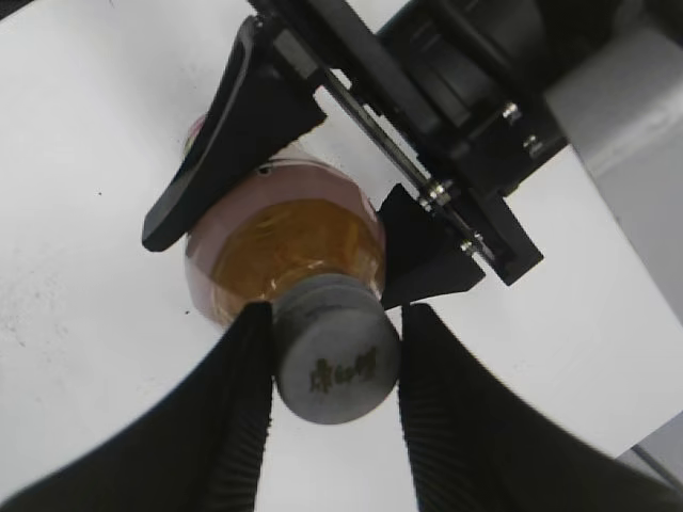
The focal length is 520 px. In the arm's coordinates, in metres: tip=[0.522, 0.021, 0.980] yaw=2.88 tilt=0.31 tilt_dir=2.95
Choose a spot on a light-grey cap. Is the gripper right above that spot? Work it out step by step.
Light-grey cap: pixel (335, 355)
Spot straight below the gripper: (339, 346)
Gap right in the image: about -0.004 m
Gap up in the image: about 0.005 m
Image right, in the arm's axes = (cos(yaw), sin(yaw)) = (cos(2.88), sin(2.88)) = (-0.966, 0.259)
Image up, in the arm's axes = (-sin(yaw), cos(yaw)) = (-0.259, -0.966)
Move = gap right * image right + gap up * image up = -0.004 * (-0.966, 0.259) + 0.005 * (-0.259, -0.966) = (0.003, -0.006) m
Target = tip + move = (0.522, 0.021) + (0.003, -0.006) = (0.525, 0.015) m
Length of the move = sqrt(0.003^2 + (-0.006)^2) = 0.007 m
Lined up (within 0.02 m)? 0.007 < 0.02, so yes
